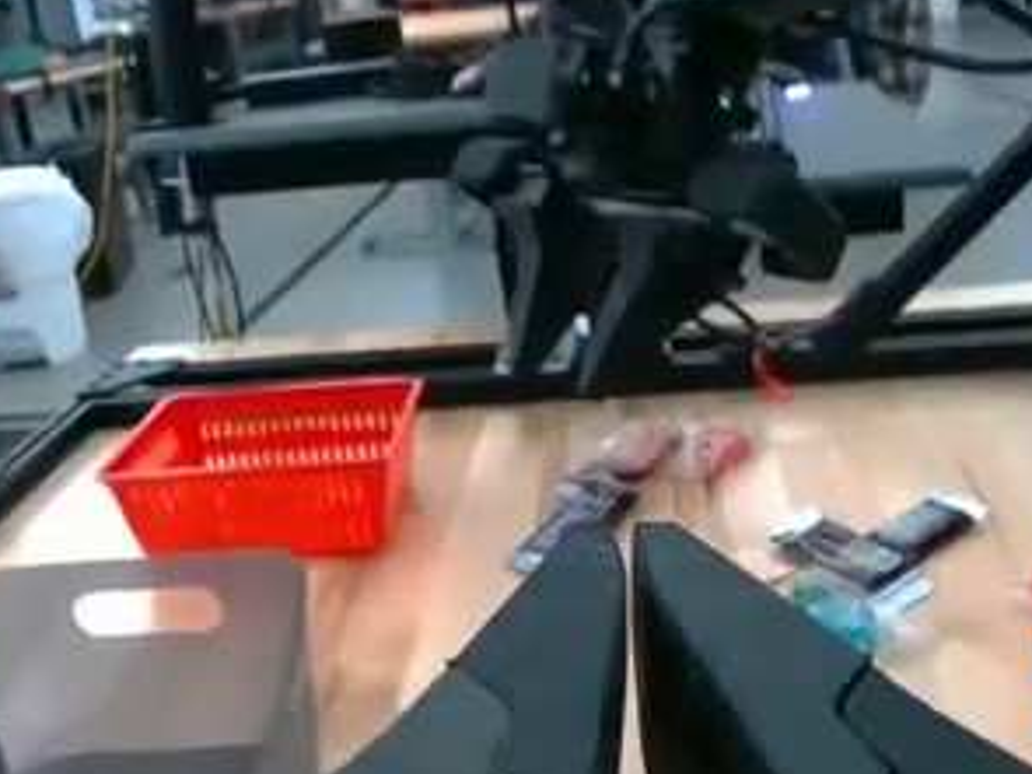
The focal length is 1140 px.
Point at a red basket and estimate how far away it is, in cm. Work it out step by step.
Position in the image: (285, 485)
Edges: (103, 467), (407, 467)
Size in the image = 407 − 103 = 304 px
True size ≈ 15.7 cm
Depth = focal length × true size / size in the image = 1140 × 15.7 / 304 = 58.9 cm
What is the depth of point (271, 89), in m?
1.22
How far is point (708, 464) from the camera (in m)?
0.62
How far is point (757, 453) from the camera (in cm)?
63.6
